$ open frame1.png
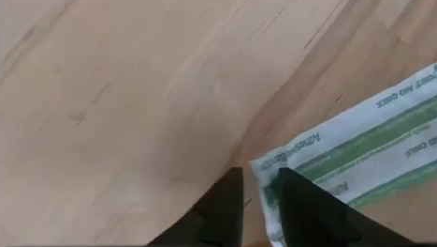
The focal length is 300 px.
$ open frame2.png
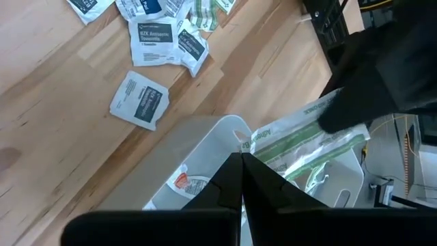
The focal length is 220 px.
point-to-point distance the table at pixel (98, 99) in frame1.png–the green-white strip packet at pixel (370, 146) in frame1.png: 9.2cm
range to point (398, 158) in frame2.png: 375.7cm
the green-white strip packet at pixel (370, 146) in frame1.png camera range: 10.2cm
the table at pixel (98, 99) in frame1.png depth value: 9.8cm
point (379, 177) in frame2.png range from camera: 329.7cm
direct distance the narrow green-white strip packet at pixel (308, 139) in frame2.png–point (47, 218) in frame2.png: 23.9cm
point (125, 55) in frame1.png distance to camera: 9.8cm
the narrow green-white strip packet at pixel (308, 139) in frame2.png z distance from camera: 12.1cm
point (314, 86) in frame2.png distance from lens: 44.7cm
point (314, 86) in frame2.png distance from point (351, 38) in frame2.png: 28.1cm
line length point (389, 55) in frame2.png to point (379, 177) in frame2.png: 401.5cm
